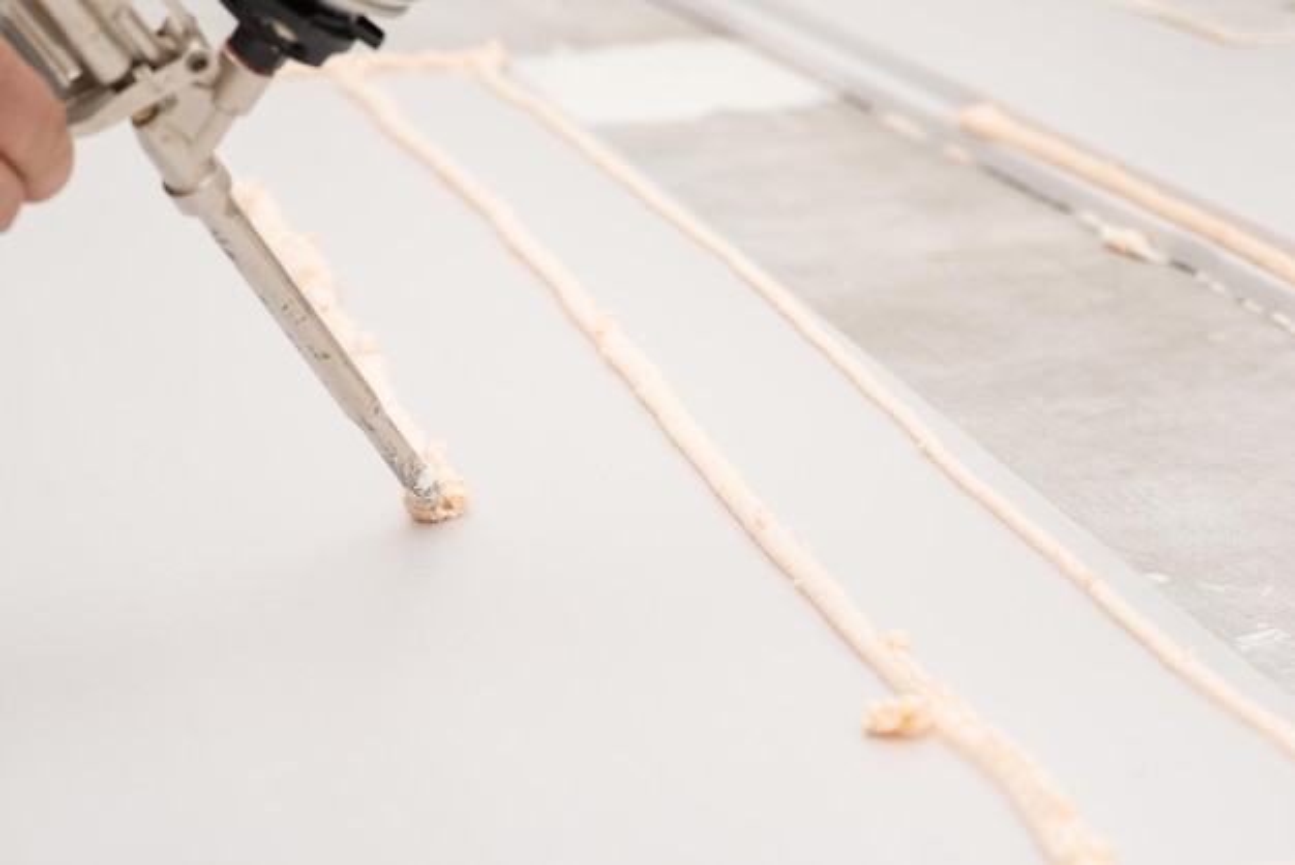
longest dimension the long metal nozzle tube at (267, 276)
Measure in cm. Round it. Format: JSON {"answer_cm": 18}
